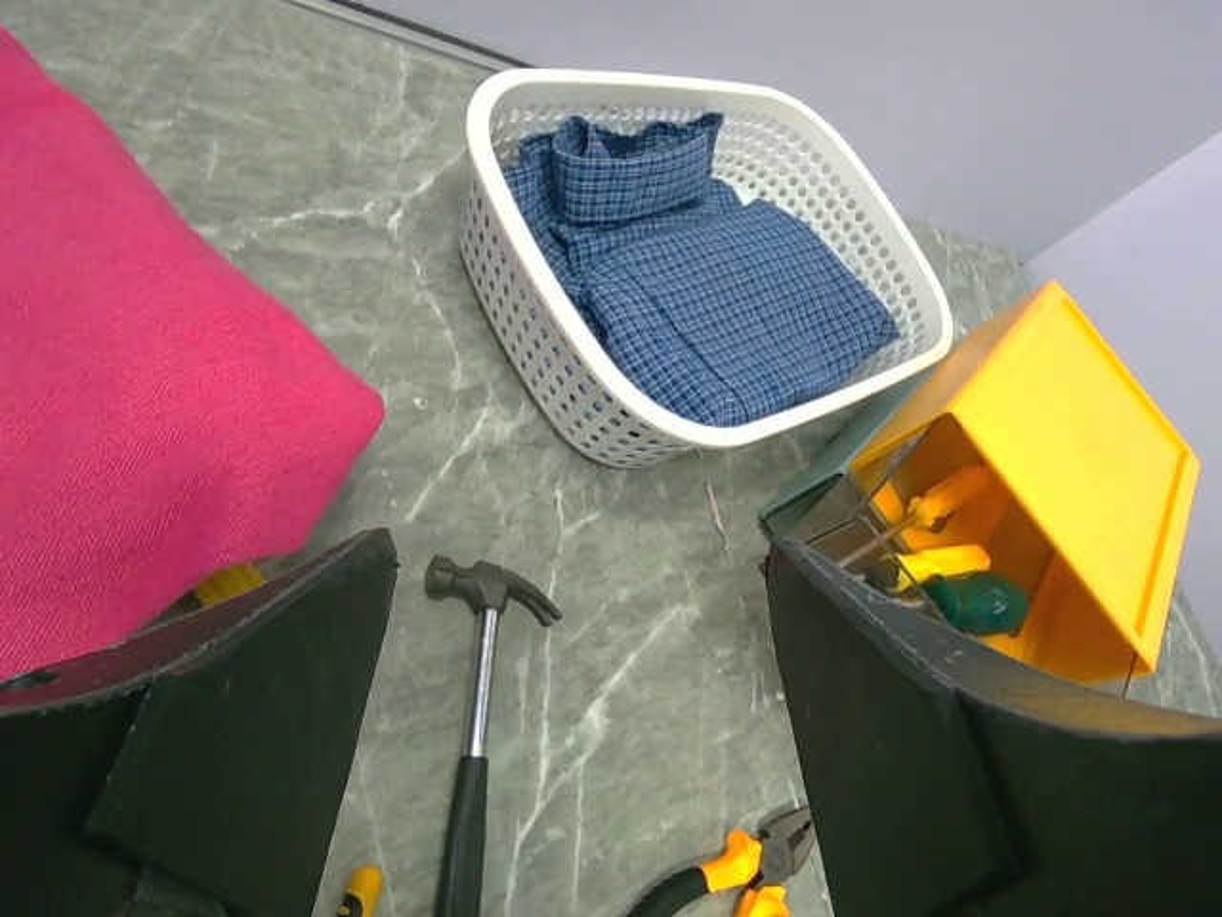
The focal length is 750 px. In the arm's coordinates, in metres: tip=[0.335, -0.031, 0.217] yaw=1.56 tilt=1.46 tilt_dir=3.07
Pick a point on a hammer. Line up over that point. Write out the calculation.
Hammer: at (485, 583)
Going straight down, the gripper lands at: (346, 739)
Gap right in the image ≈ 0.046 m
Gap up in the image ≈ 0.072 m
Image right, in the arm's axes = (cos(yaw), sin(yaw)) = (cos(1.56), sin(1.56)) = (0.011, 1.000)
Image up, in the arm's axes = (-sin(yaw), cos(yaw)) = (-1.000, 0.011)
Move = gap right × image right + gap up × image up = 0.046 × (0.011, 1.000) + 0.072 × (-1.000, 0.011) = (-0.071, 0.047) m
Target = tip + move = (0.335, -0.031) + (-0.071, 0.047) = (0.264, 0.016) m
Length of the move = √((-0.071)² + 0.047²) = 0.085 m
Lined up before moving (within 0.02 m)? 0.085 ≥ 0.02, so no
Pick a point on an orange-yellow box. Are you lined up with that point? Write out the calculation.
Orange-yellow box: at (1033, 400)
Going straight down, the gripper lands at: (346, 739)
Gap right in the image ≈ 0.310 m
Gap up in the image ≈ 0.193 m
Image right, in the arm's axes = (cos(yaw), sin(yaw)) = (cos(1.56), sin(1.56)) = (0.011, 1.000)
Image up, in the arm's axes = (-sin(yaw), cos(yaw)) = (-1.000, 0.011)
Move = gap right × image right + gap up × image up = 0.310 × (0.011, 1.000) + 0.193 × (-1.000, 0.011) = (-0.190, 0.312) m
Target = tip + move = (0.335, -0.031) + (-0.190, 0.312) = (0.145, 0.281) m
Length of the move = √((-0.190)² + 0.312²) = 0.365 m
Lined up (within 0.02 m)? 0.365 ≥ 0.02, so no
